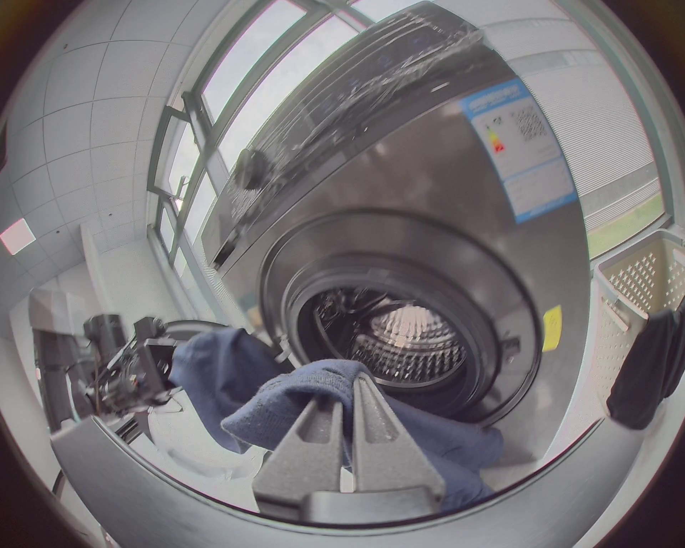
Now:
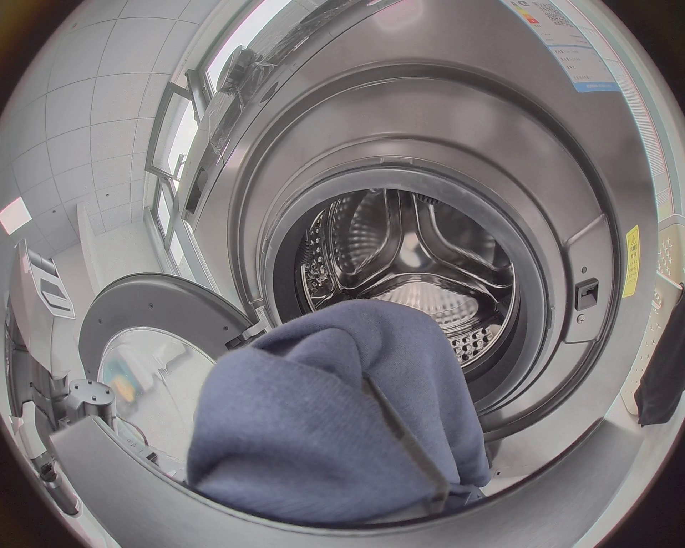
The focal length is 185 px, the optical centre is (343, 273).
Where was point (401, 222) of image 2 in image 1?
hidden
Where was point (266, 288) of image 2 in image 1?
[291, 331]
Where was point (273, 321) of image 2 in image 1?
[296, 350]
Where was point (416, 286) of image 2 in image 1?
[407, 310]
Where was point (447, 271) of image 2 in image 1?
hidden
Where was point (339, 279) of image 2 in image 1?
[343, 304]
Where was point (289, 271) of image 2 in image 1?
[306, 316]
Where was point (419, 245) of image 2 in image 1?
hidden
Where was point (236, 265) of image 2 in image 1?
[264, 311]
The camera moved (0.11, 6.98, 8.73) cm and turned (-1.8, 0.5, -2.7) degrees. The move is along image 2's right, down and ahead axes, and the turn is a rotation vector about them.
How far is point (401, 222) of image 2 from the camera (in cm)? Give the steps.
Same point in image 1: hidden, so can't triangulate
Depth by eye ~ 39.2 cm
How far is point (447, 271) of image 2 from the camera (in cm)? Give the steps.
Same point in image 1: hidden, so can't triangulate
Depth by eye ~ 38.7 cm
